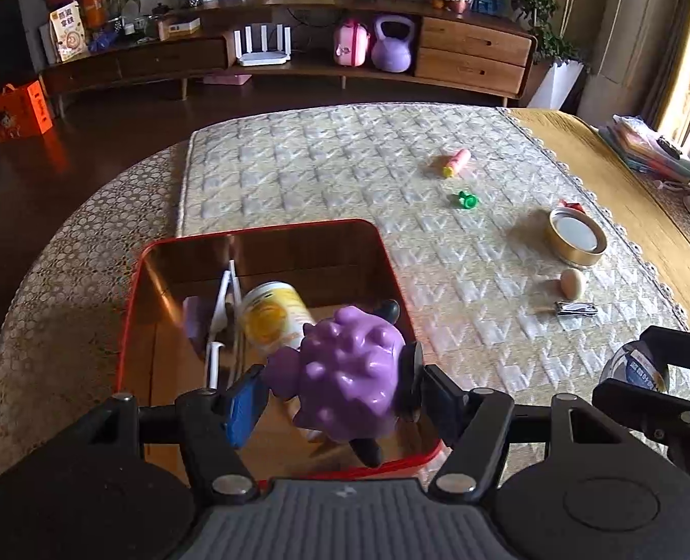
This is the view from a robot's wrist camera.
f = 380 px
How distant is the open red tin box seen at (266, 237) from point (500, 221)? -> 0.257 m
How distant is point (374, 167) from point (75, 298)? -> 0.361 m
How distant is the quilted mat seen at (349, 175) from the purple spiky toy seen at (349, 379)? -> 0.346 m
How distant is the round gold tin seen at (576, 243) from the pink tube seen at (456, 161)? -> 0.174 m
How distant is the green cap seen at (465, 200) from the yellow-white can seen at (275, 314)? -> 0.257 m
How distant is point (201, 124) from point (293, 64)? -> 0.504 m
